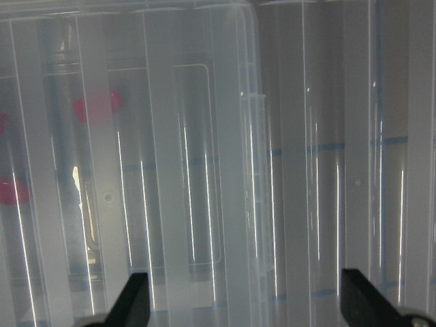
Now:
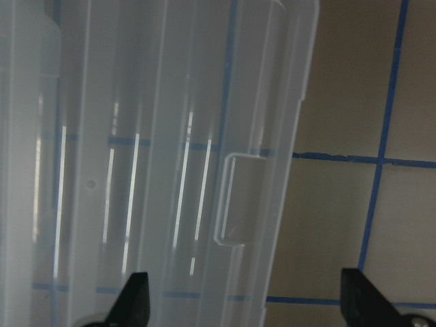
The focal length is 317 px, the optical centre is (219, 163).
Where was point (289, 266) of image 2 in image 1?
out of view
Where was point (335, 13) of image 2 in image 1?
out of view
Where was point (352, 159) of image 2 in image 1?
out of view
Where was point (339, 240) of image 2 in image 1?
out of view
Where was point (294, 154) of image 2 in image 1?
out of view
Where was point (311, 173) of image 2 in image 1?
out of view
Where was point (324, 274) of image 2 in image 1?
out of view
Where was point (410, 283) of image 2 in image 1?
out of view
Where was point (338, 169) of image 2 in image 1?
out of view
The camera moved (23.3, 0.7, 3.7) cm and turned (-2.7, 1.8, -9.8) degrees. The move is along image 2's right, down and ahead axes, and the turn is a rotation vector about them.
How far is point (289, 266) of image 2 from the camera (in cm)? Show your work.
Same point in image 1: out of view, so can't triangulate
Depth by eye ≈ 50.6 cm
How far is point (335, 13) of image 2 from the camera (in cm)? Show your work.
Same point in image 1: out of view, so can't triangulate
Depth by eye ≈ 43.9 cm
